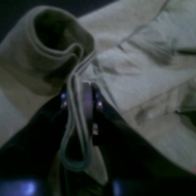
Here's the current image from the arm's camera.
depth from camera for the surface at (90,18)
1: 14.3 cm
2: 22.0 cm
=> 1
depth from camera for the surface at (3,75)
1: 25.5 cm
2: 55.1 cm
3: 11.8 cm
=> 3
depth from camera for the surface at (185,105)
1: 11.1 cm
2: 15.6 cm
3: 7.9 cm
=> 2
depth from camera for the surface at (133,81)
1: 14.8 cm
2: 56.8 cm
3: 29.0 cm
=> 1
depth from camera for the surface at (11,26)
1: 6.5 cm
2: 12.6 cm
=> 2
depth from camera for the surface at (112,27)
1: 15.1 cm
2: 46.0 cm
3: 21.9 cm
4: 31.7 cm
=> 1
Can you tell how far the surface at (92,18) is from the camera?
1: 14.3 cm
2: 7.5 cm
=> 1
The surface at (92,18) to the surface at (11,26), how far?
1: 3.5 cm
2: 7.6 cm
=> 2
